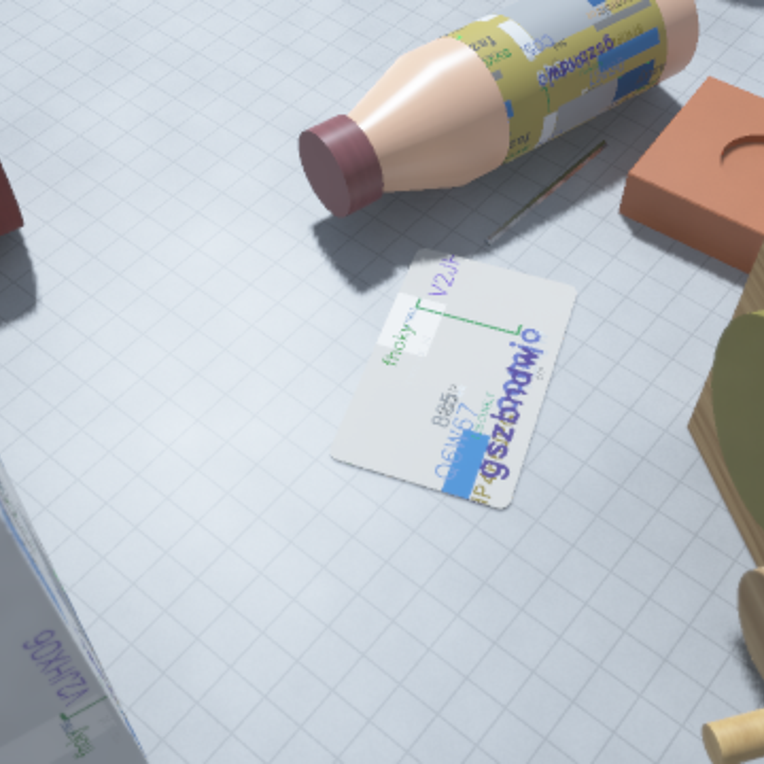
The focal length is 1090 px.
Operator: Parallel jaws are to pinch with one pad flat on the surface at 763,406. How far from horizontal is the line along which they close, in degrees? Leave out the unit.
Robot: 0
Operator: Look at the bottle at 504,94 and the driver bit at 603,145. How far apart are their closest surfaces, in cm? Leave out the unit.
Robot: 0.9
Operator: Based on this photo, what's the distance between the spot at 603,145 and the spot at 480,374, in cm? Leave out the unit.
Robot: 11.0
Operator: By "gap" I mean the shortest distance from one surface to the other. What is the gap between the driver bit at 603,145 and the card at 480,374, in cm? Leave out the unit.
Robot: 0.8
